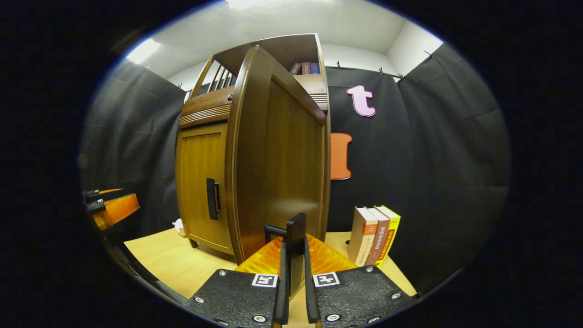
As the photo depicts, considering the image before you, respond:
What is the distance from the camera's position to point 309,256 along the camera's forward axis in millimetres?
95

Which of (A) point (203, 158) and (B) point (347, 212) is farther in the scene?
(B) point (347, 212)

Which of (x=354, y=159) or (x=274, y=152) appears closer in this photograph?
(x=274, y=152)

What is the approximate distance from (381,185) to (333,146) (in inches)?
17.31

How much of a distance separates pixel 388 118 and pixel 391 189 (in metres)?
0.563

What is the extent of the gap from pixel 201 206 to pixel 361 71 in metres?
1.452

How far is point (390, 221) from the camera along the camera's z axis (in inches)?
14.84

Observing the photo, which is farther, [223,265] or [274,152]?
[223,265]

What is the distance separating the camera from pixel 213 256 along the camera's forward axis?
490mm

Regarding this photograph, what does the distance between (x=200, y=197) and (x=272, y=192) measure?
0.430 metres

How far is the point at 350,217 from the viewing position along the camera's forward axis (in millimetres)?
878

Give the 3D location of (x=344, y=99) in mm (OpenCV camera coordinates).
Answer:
(366, -534, 874)

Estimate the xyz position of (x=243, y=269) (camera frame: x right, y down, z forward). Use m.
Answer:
(-0.034, 0.081, 0.074)

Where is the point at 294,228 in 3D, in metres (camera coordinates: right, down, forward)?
(0.002, 0.061, 0.118)

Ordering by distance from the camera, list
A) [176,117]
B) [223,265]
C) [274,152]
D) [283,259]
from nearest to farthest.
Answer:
1. [283,259]
2. [274,152]
3. [223,265]
4. [176,117]

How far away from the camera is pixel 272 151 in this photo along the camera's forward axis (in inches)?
6.69

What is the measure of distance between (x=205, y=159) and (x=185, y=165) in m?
0.116

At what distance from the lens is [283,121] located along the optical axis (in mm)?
190

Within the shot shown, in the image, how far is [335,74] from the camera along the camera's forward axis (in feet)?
2.919

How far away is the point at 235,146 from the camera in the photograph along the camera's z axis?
120mm

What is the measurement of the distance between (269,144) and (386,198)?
0.966m

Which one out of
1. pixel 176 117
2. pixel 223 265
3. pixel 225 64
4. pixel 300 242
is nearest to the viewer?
pixel 300 242

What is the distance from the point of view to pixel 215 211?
1.308 feet
